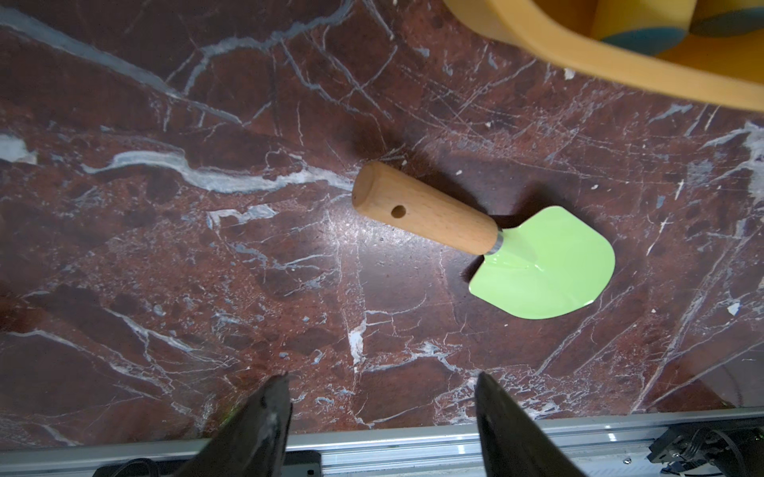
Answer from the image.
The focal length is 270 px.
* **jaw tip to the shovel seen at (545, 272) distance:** 13.9cm
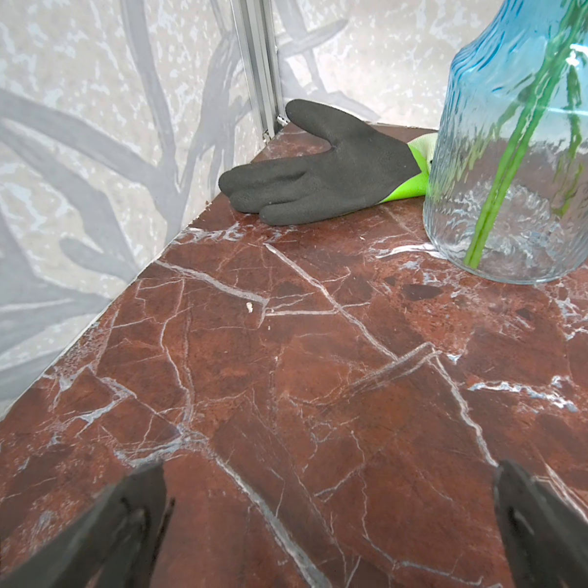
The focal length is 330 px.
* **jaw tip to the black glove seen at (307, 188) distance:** 23.6cm
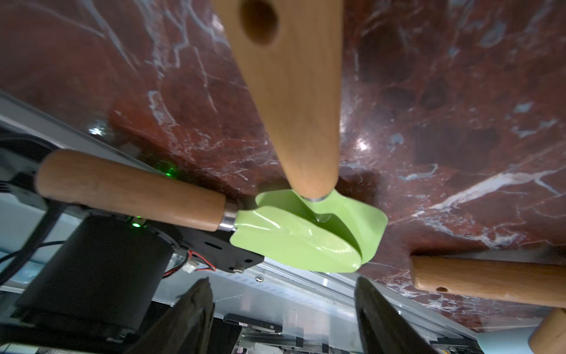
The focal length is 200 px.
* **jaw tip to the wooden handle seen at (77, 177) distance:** 10.4cm
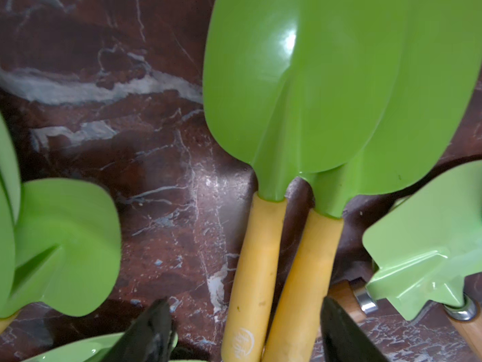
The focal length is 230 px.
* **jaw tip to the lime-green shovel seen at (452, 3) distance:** 13.0cm
